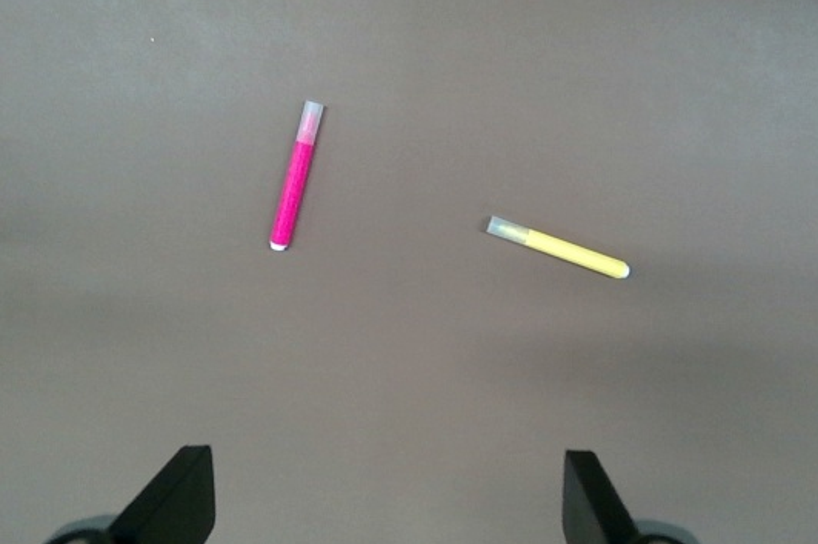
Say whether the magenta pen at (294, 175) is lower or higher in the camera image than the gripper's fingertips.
higher
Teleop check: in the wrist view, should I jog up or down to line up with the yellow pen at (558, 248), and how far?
up by 1.6 cm
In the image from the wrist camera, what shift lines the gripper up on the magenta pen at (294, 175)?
left by 10.6 cm; up by 8.0 cm
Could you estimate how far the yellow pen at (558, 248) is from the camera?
52.8 cm
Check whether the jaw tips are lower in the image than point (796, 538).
no
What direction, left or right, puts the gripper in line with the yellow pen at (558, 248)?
right
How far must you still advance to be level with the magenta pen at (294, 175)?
36.2 cm
